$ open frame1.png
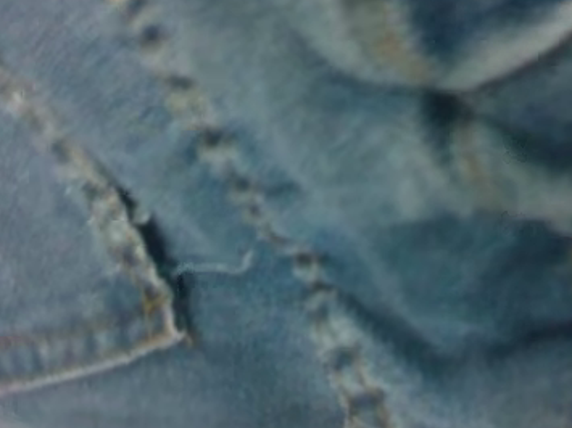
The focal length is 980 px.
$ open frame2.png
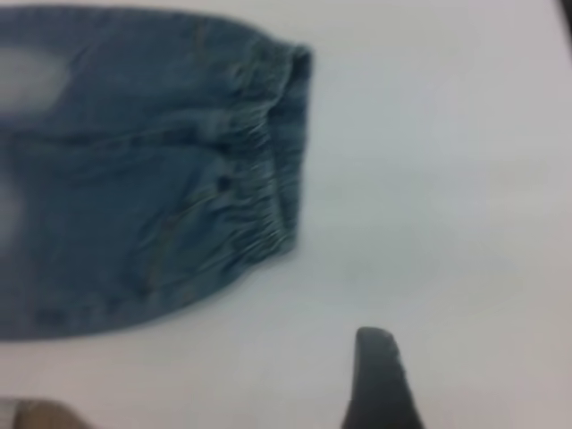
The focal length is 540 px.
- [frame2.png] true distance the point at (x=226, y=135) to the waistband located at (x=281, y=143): 5.1 cm
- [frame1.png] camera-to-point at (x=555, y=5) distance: 10.9 cm
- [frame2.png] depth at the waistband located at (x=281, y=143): 48.4 cm
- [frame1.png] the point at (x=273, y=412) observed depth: 16.5 cm
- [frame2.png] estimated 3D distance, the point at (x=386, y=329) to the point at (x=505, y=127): 20.2 cm
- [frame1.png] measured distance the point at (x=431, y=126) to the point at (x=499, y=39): 1.6 cm
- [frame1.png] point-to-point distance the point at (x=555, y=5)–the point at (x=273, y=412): 8.6 cm
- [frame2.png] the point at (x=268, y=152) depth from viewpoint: 47.7 cm
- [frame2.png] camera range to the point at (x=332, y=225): 44.7 cm
